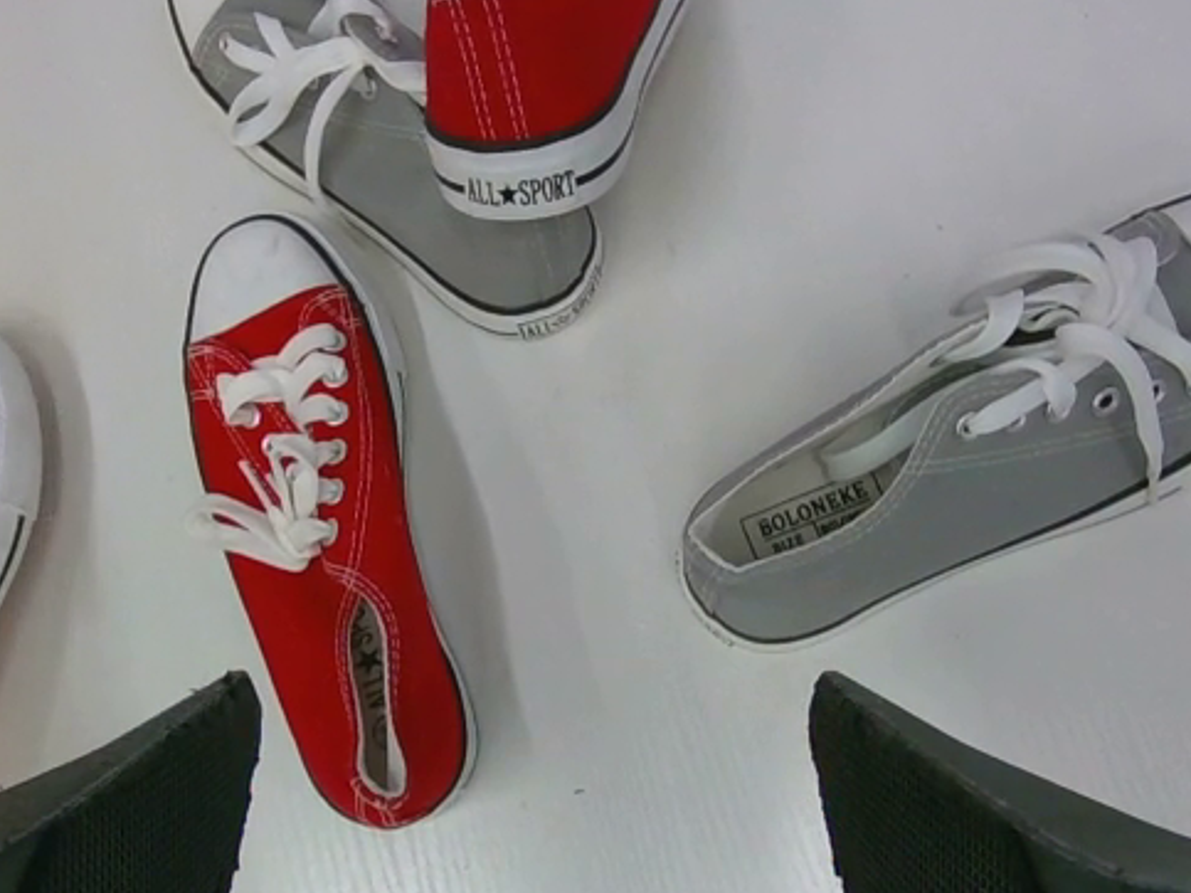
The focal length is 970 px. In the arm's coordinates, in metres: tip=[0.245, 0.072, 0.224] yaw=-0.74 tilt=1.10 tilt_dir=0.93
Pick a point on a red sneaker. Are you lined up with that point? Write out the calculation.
Red sneaker: pixel (541, 55)
Where the gripper would land, going straight down: (647, 744)
Gap right in the picture: about -0.013 m
Gap up in the picture: about 0.189 m
Picture right, in the arm's axes = (cos(yaw), sin(yaw)) = (cos(-0.74), sin(-0.74)) = (0.738, -0.674)
Picture up, in the arm's axes = (-sin(yaw), cos(yaw)) = (0.674, 0.738)
Move = gap right * picture right + gap up * picture up = -0.013 * (0.738, -0.674) + 0.189 * (0.674, 0.738) = (0.118, 0.148) m
Target = tip + move = (0.245, 0.072) + (0.118, 0.148) = (0.363, 0.220) m
Length of the move = sqrt(0.118^2 + 0.148^2) = 0.189 m
Lined up (within 0.02 m)? 0.189 >= 0.02, so no
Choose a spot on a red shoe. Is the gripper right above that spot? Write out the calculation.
Red shoe: pixel (294, 363)
Where the gripper would land, going straight down: (647, 744)
Gap right in the picture: about -0.122 m
Gap up in the picture: about 0.139 m
Picture right, in the arm's axes = (cos(yaw), sin(yaw)) = (cos(-0.74), sin(-0.74)) = (0.738, -0.674)
Picture up, in the arm's axes = (-sin(yaw), cos(yaw)) = (0.674, 0.738)
Move = gap right * picture right + gap up * picture up = -0.122 * (0.738, -0.674) + 0.139 * (0.674, 0.738) = (0.004, 0.185) m
Target = tip + move = (0.245, 0.072) + (0.004, 0.185) = (0.249, 0.257) m
Length of the move = sqrt(0.004^2 + 0.185^2) = 0.185 m
Lined up (within 0.02 m)? 0.185 >= 0.02, so no
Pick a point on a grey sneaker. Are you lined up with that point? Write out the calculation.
Grey sneaker: pixel (1113, 356)
Where the gripper would land, going straight down: (647, 744)
Gap right in the picture: about 0.145 m
Gap up in the picture: about 0.104 m
Picture right, in the arm's axes = (cos(yaw), sin(yaw)) = (cos(-0.74), sin(-0.74)) = (0.738, -0.674)
Picture up, in the arm's axes = (-sin(yaw), cos(yaw)) = (0.674, 0.738)
Move = gap right * picture right + gap up * picture up = 0.145 * (0.738, -0.674) + 0.104 * (0.674, 0.738) = (0.177, -0.021) m
Target = tip + move = (0.245, 0.072) + (0.177, -0.021) = (0.422, 0.051) m
Length of the move = sqrt(0.177^2 + (-0.021)^2) = 0.178 m
Lined up (within 0.02 m)? 0.178 >= 0.02, so no
